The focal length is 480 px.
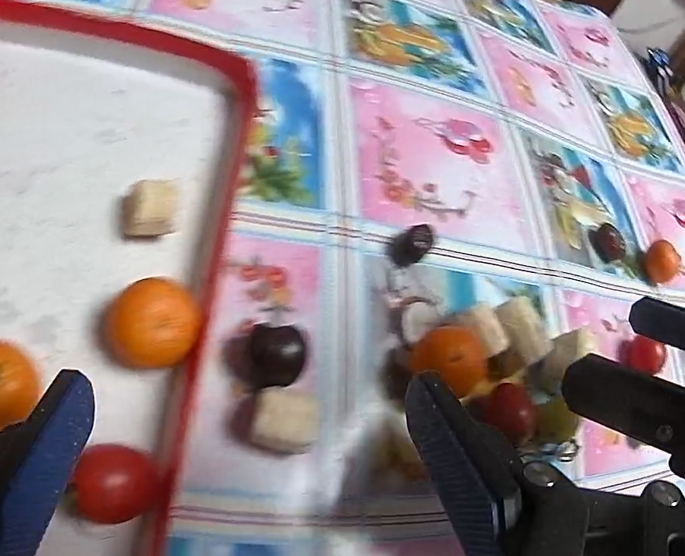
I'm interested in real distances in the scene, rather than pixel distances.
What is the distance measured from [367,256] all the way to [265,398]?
10.1cm

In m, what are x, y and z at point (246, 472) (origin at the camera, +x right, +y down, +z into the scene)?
(-0.036, 0.080, 0.183)

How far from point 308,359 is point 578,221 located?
0.254 meters

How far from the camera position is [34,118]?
0.203m

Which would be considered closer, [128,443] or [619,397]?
[619,397]

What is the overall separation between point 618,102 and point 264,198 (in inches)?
18.06

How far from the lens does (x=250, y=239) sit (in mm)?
230

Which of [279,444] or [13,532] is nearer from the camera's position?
[13,532]

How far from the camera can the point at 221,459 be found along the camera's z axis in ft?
0.594

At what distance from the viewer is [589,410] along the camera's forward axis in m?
0.120

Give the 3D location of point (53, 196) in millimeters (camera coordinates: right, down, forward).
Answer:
(-133, -37, 192)

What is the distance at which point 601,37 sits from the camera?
53.4cm

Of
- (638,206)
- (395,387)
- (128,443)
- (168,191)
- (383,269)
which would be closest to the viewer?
(128,443)

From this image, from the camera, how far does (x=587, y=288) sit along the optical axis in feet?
1.012

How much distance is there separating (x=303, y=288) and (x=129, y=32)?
0.174 metres

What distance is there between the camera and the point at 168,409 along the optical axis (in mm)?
175

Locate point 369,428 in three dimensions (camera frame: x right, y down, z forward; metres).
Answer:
(0.014, 0.068, 0.210)

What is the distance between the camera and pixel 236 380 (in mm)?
197

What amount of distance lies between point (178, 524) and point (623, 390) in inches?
6.36

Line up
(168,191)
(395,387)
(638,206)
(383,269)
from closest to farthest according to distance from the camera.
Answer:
(168,191), (395,387), (383,269), (638,206)

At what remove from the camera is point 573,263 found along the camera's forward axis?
1.027 ft

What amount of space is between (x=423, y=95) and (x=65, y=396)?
31.4 cm

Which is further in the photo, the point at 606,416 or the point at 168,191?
the point at 168,191
